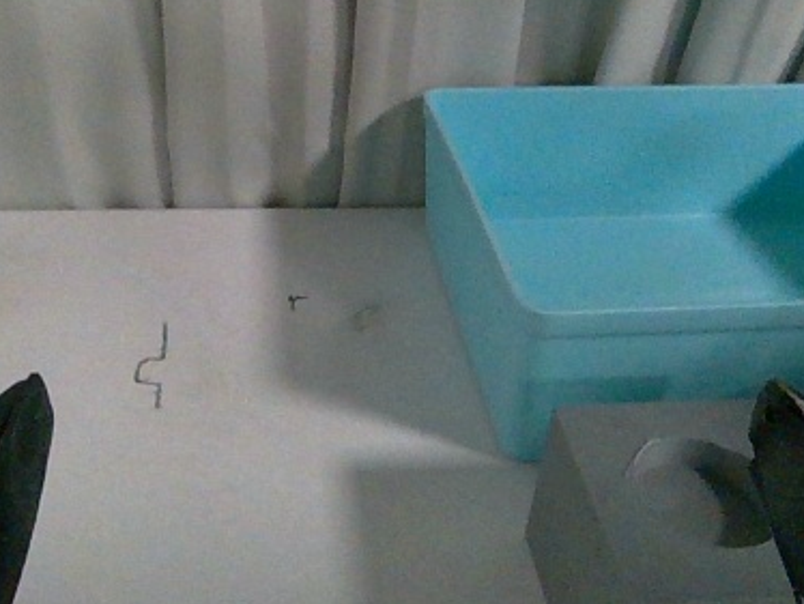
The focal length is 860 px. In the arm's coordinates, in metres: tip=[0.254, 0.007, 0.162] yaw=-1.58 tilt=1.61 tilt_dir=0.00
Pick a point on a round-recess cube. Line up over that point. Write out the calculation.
Round-recess cube: at (650, 551)
Spot straight below the gripper: below the image
Gap right in the image ≈ 0.113 m
Gap up in the image ≈ 0.119 m
Image right, in the arm's axes = (cos(yaw), sin(yaw)) = (cos(-1.58), sin(-1.58)) = (-0.009, -1.000)
Image up, in the arm's axes = (-sin(yaw), cos(yaw)) = (1.000, -0.009)
Move = gap right * image right + gap up * image up = 0.113 * (-0.009, -1.000) + 0.119 * (1.000, -0.009) = (0.118, -0.114) m
Goal = tip + move = (0.254, 0.007) + (0.118, -0.114) = (0.372, -0.107) m
Distance to move = sqrt(0.118^2 + (-0.114)^2) = 0.164 m
Lined up before moving (within 0.02 m)? 0.164 >= 0.02, so no
